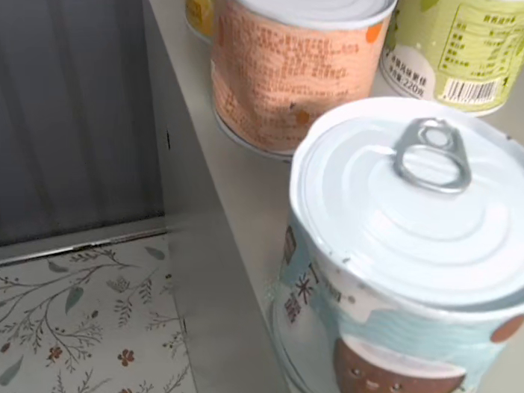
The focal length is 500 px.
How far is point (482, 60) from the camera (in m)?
0.243
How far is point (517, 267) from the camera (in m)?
0.121
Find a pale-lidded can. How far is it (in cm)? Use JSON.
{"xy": [428, 246], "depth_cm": 12.2}
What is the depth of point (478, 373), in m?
0.133
